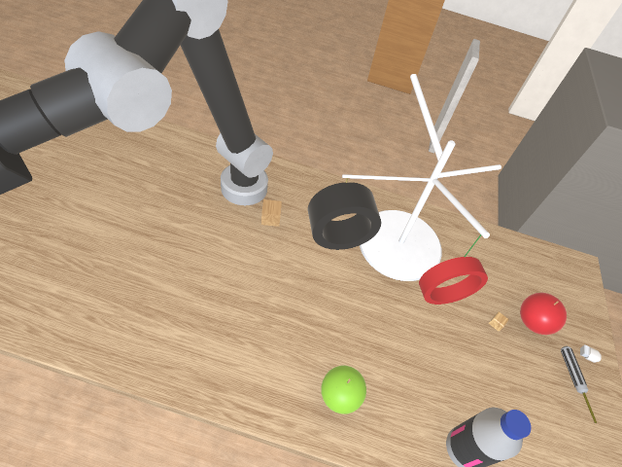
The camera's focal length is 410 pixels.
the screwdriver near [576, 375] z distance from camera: 64.7 cm.
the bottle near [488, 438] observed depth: 48.2 cm.
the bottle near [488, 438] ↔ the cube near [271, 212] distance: 47.6 cm.
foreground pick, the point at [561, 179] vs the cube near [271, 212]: The cube near [271, 212].
